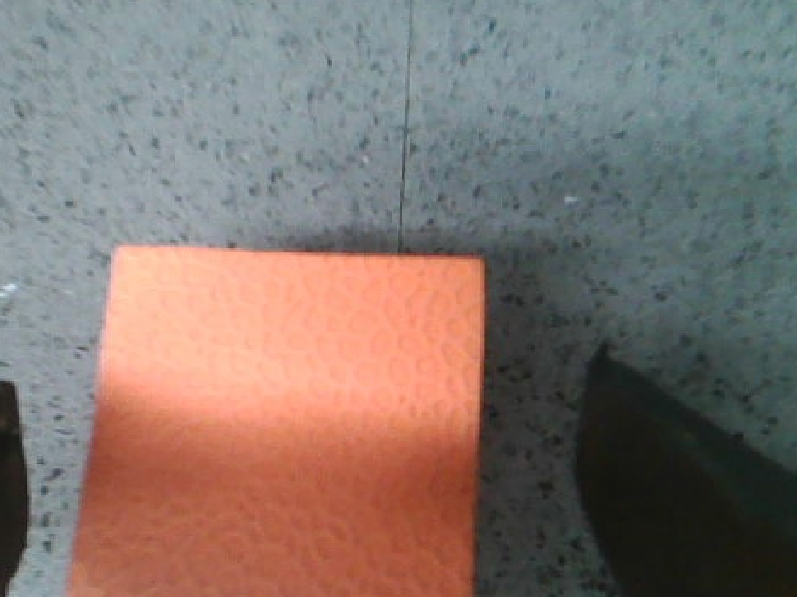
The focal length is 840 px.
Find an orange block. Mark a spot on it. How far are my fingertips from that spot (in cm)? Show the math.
Where the fingertips would meet: pixel (307, 432), depth ≈ 11.7 cm
Orange block: pixel (281, 470), depth ≈ 12.4 cm
Ahead = object depth - fingertip depth = 12.4 - 11.7 = 0.7 cm
Right of the fingertips ≈ -0.4 cm
Down from the fingertips ≈ 0.8 cm
Straight-line distance = √(ahead² + right² + down²) = √(0.7² + (-0.4)² + 0.8²) = 1.1 cm
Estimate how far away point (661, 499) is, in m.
0.093
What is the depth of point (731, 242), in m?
0.187
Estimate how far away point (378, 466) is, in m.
0.123
